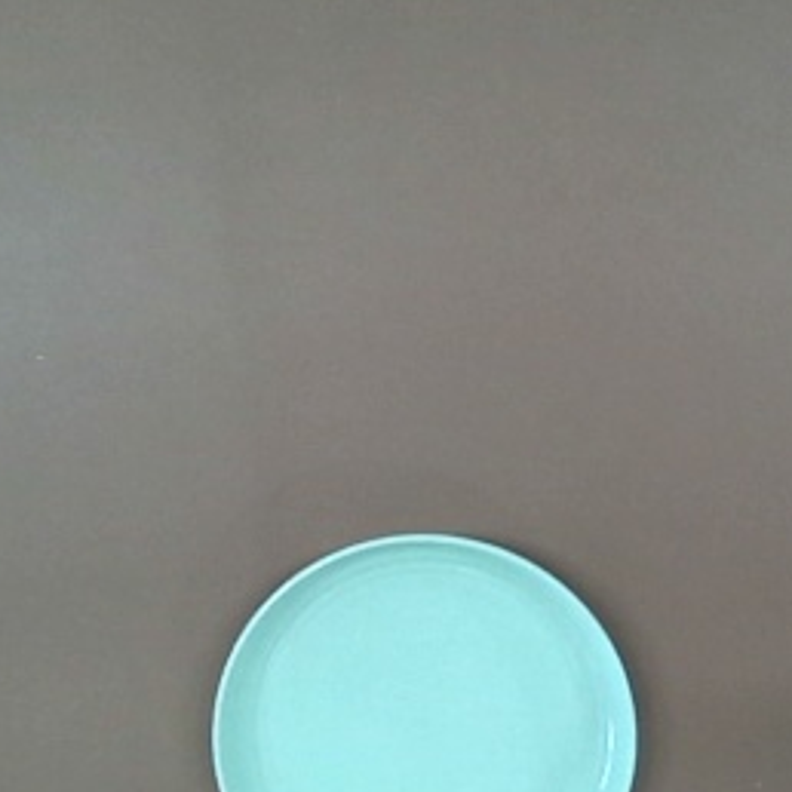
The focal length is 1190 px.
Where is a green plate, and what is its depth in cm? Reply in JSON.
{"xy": [422, 735], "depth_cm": 57.4}
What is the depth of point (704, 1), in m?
0.533
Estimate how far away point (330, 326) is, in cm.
55.2
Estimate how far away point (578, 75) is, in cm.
53.7
